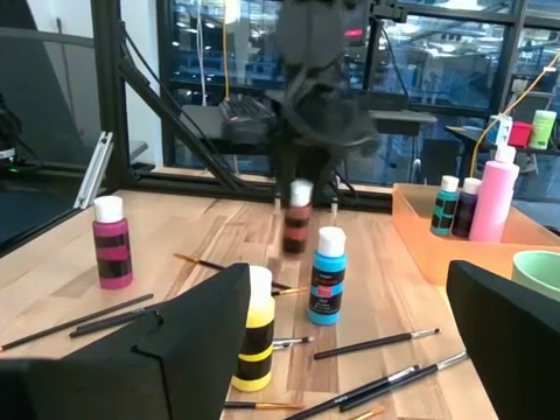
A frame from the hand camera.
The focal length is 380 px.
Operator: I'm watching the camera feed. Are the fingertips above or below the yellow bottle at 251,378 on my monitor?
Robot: The fingertips appear above the yellow bottle at 251,378 in the camera image.
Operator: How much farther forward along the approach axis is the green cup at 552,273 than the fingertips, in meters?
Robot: Projected onto the approach axis, the distance from the fingertips to the green cup at 552,273 comes to 0.212 meters.
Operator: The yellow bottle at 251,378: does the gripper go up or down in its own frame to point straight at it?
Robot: In the tool frame, the vertical direction toward the yellow bottle at 251,378 is down.
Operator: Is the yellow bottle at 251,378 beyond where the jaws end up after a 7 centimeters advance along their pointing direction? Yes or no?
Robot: Yes.
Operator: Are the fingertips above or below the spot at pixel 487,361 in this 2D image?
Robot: In the 2D image, the fingertips are above the spot at pixel 487,361.
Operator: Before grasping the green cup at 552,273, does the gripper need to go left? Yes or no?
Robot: No.
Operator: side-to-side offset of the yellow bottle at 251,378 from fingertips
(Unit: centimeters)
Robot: The side offset from the fingertips to the yellow bottle at 251,378 works out to 6.5 centimeters to the left.
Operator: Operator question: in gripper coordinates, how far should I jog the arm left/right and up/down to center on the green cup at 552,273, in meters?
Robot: The in-plane displacement from the gripper axis to the green cup at 552,273 amounts to 0.207 meters to the right and 0.124 meters down.
